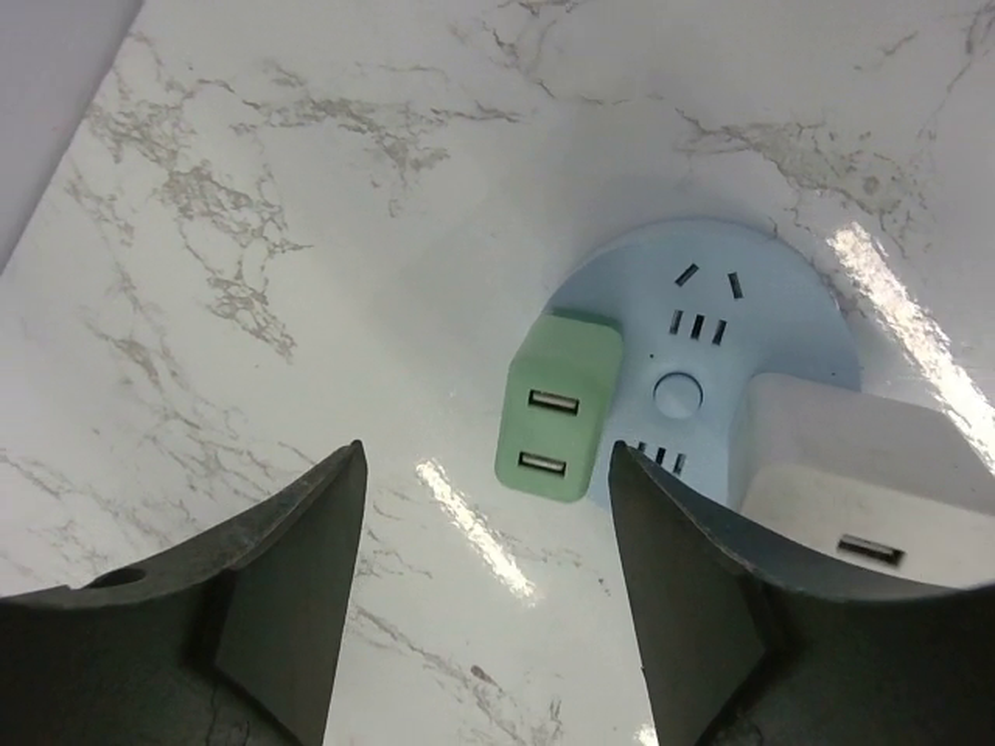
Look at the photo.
Question: Tell me the sideways distance I'd have to cover to line up with the green USB charger plug @ [568, 361].
Answer: I'd say 2.1 centimeters right.

Question: Along the line the hand is pointing, how far ahead of the fingertips does the green USB charger plug @ [568, 361] lie?
Answer: Roughly 2.2 centimeters.

